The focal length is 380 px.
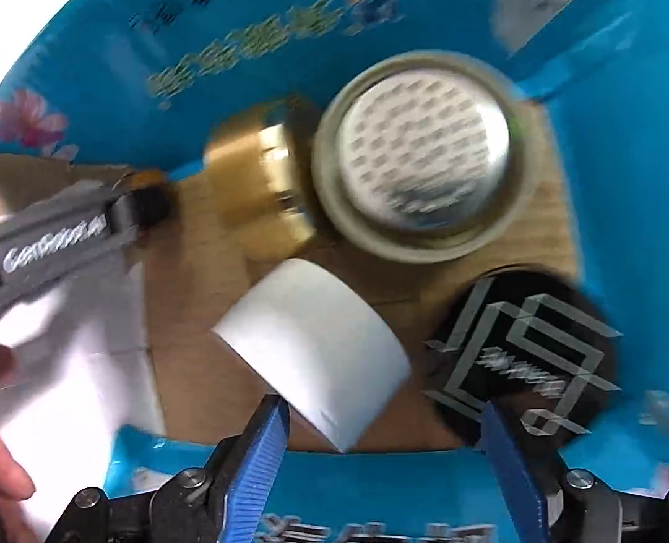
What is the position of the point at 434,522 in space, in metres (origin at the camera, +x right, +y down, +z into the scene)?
(0.039, 0.105, 0.131)

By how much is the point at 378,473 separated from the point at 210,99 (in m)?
0.18

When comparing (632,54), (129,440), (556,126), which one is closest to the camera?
(632,54)

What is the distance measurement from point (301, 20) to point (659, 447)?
20.7 centimetres

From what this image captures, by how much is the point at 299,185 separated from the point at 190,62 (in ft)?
0.23

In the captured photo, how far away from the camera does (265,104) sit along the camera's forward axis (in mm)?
114

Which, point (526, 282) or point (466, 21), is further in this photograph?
point (526, 282)

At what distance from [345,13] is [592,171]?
0.12 meters

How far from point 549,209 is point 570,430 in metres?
0.09

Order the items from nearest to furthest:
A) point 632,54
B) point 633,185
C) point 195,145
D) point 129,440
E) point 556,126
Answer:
point 632,54, point 633,185, point 556,126, point 195,145, point 129,440

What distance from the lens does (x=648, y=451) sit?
99mm

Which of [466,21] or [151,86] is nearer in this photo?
[466,21]

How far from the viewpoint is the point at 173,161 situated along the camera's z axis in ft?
0.59

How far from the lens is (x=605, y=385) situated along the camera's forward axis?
12.4 centimetres

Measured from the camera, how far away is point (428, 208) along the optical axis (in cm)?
10.0

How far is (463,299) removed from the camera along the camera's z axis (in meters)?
0.14

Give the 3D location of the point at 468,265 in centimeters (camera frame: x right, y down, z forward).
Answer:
(5.5, -0.3, 15.0)

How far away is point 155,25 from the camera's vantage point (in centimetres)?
10.2

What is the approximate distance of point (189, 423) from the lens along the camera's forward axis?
0.20 m

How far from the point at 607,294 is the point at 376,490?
5.37 inches

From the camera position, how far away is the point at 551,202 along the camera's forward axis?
0.14 m

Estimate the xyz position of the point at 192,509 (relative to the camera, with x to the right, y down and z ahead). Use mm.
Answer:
(-30, 45, 61)
